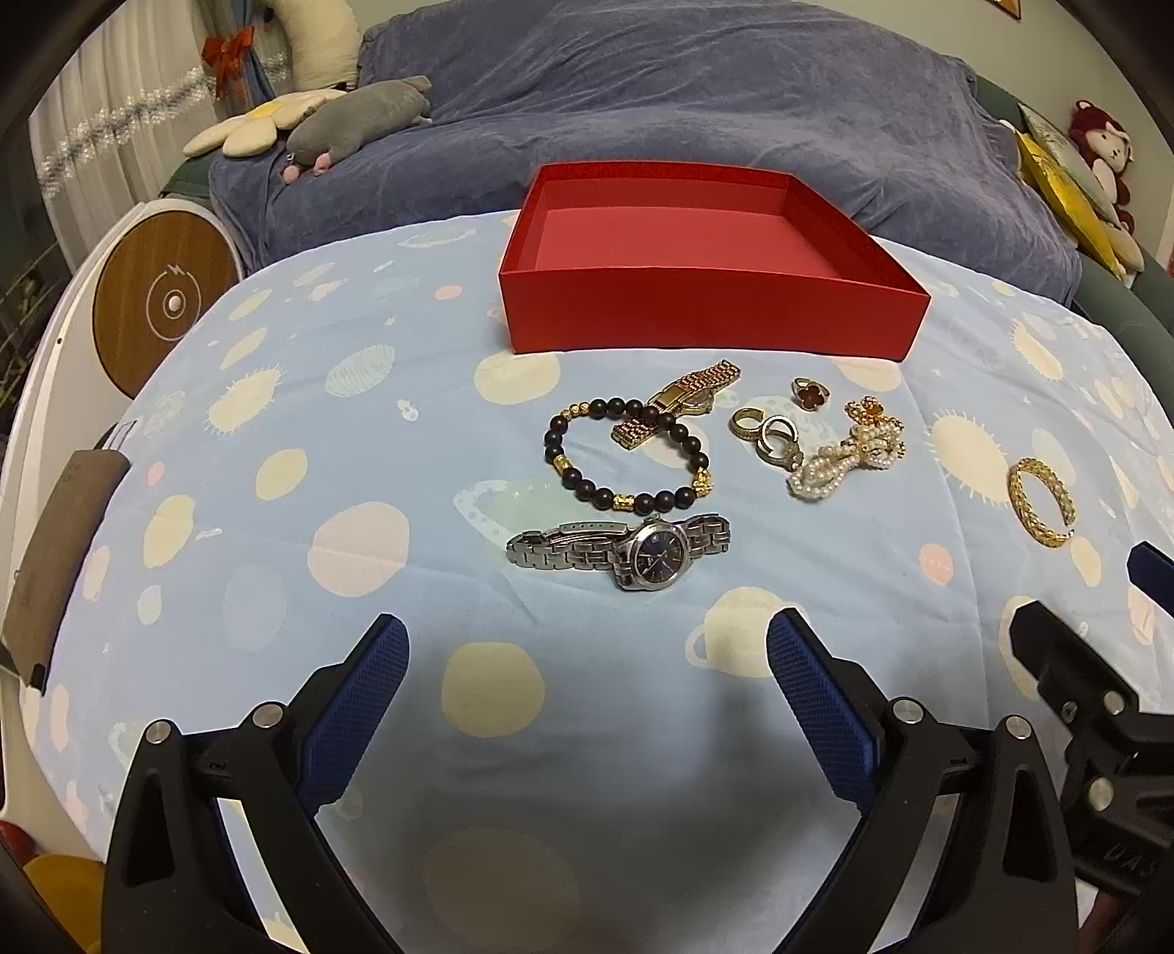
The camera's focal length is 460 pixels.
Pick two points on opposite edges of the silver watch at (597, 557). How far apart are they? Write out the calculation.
Physical size ≈ 7.8 cm
Endpoints: (513, 563), (727, 548)
Size in the image = √((727 - 513)² + (563 - 548)²) = 215 px
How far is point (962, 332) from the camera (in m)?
0.239
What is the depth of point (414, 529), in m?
0.173
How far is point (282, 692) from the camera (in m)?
0.131
